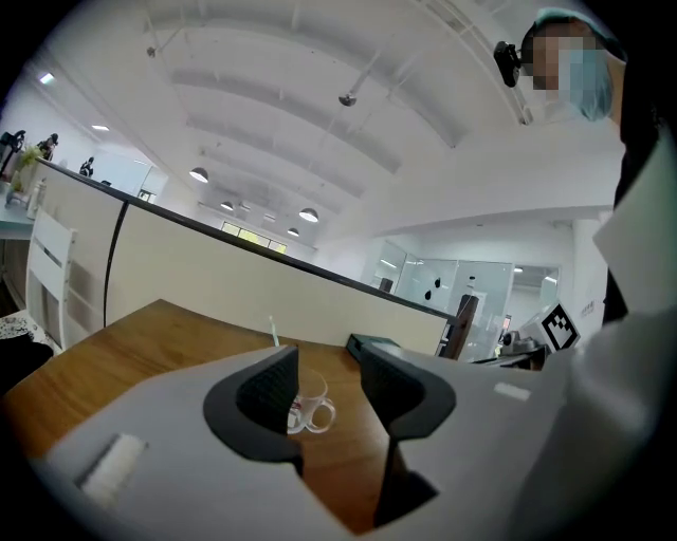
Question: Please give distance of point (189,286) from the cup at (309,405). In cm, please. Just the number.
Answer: 51.6

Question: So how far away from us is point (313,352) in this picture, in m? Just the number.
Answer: 0.517

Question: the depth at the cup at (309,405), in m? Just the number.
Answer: 0.199

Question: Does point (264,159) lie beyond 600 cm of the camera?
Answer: no

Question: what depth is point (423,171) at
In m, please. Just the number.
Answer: 2.481

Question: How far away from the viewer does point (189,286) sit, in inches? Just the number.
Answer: 16.4

